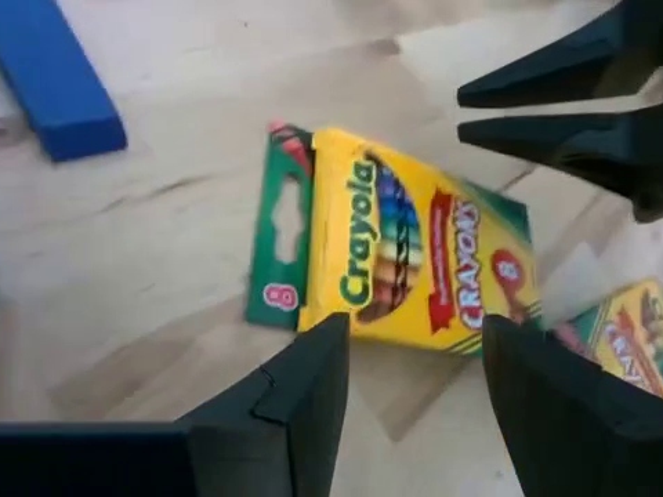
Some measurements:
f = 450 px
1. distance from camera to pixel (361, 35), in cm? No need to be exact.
about 19 centimetres
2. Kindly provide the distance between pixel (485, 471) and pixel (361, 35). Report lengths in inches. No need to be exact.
about 7 inches
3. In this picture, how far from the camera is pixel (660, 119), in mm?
about 125 millimetres
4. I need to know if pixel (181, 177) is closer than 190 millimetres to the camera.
yep
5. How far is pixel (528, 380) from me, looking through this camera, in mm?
about 76 millimetres
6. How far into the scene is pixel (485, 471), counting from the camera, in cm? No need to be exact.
about 15 centimetres
